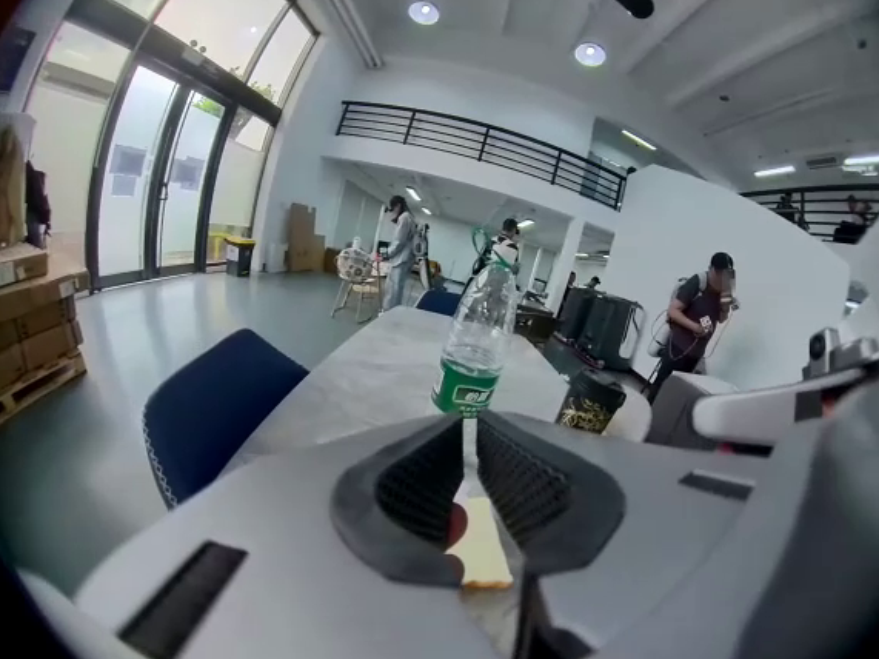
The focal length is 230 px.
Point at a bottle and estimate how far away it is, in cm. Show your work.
Pixel: (473, 357)
Edges: (451, 329), (507, 348)
Size in the image = sqrt((507 - 451)**2 + (348 - 329)**2) = 59 px
Physical size ~ 7.6 cm
Distance from the camera = focal length * physical size / size in the image = 230 * 7.6 / 59 = 29.6 cm
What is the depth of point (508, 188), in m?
4.052
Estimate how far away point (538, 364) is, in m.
0.816
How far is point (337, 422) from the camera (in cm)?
32.3
